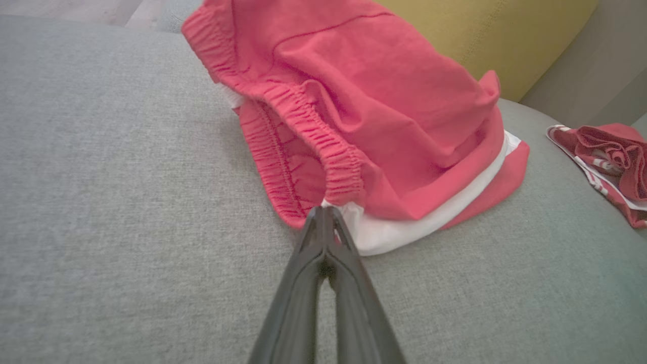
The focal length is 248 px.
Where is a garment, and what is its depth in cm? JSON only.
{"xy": [385, 115], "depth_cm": 12.6}
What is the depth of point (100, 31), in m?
0.234
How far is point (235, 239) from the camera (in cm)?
12.5
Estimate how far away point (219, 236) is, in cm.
12.3
